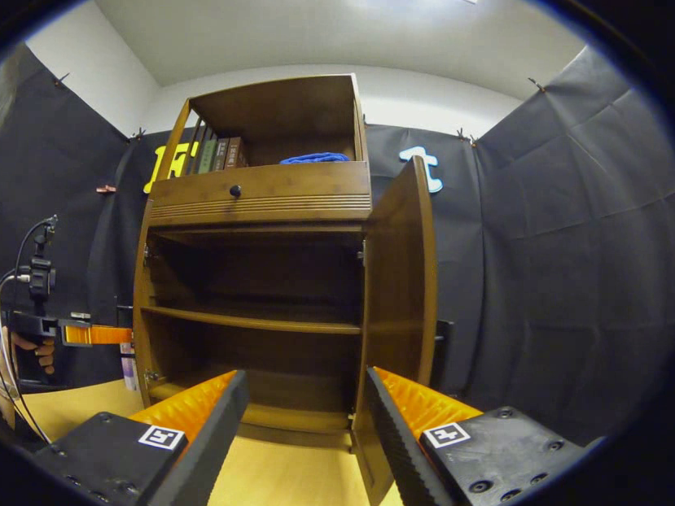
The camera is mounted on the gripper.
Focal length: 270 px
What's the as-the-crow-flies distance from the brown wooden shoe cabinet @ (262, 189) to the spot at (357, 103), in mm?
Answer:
About 388 mm
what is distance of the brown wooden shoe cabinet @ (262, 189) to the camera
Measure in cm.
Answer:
About 52.7 cm
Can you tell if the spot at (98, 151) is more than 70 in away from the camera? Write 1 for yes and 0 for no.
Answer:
0
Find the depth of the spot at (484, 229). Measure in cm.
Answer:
About 112.3 cm
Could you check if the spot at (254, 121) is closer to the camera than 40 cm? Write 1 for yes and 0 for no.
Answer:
0
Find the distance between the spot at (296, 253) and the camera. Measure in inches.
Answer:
About 34.4 in
